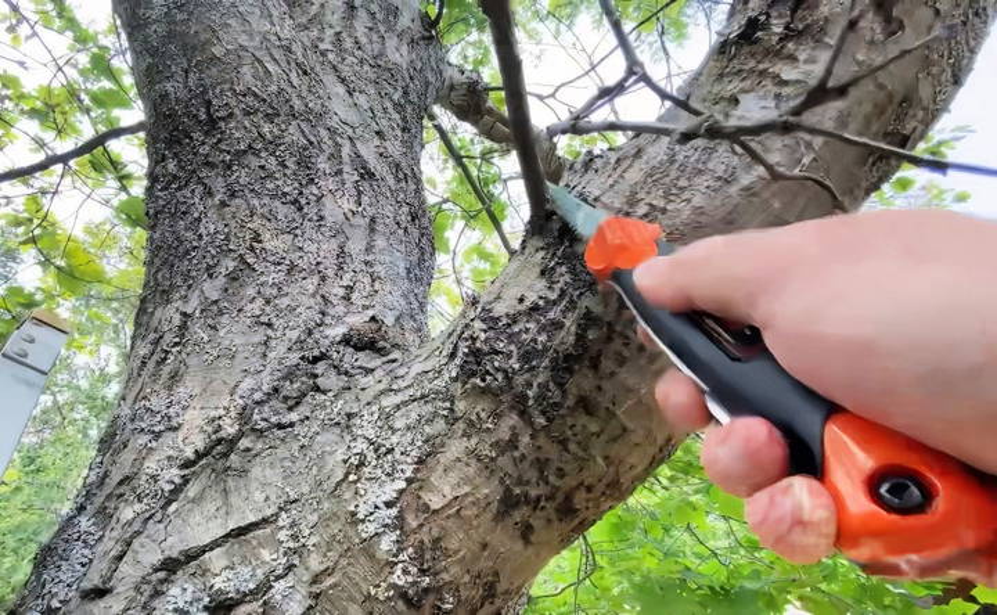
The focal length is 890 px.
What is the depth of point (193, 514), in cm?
39.8
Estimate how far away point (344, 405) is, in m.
0.421
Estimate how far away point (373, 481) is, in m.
0.383
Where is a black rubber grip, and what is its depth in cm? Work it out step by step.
Location: (738, 377)
Edge pixels: (611, 277), (821, 443)
Size in the image = √((821 - 611)² + (443 - 277)²) = 268 px
Physical size ≈ 9.0 cm
Distance = focal length · physical size / size in the image = 890 · 9.0 / 268 = 29.9 cm
